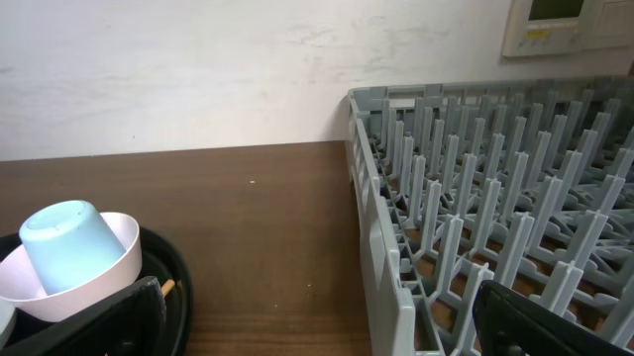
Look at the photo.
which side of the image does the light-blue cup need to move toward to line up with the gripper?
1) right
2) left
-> 1
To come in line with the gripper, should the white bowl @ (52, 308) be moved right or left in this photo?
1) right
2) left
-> 1
